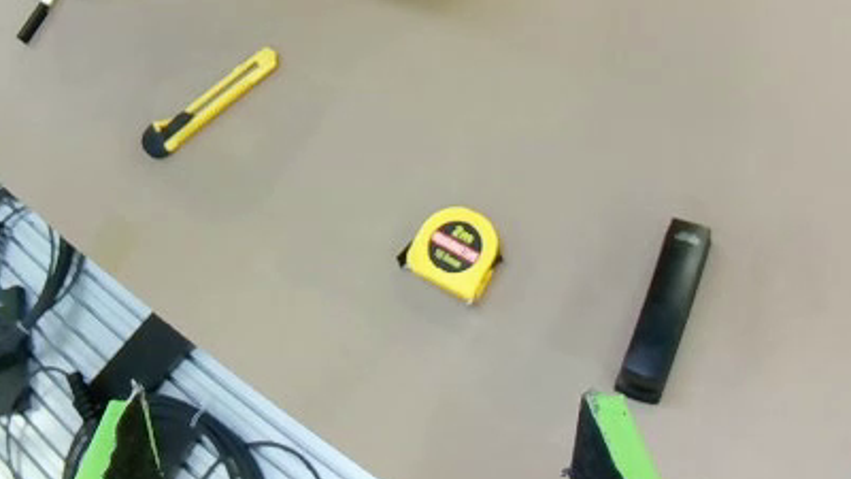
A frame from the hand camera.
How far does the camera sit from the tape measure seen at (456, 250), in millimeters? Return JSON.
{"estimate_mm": 535}
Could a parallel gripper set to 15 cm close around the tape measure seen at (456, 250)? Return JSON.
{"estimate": true}
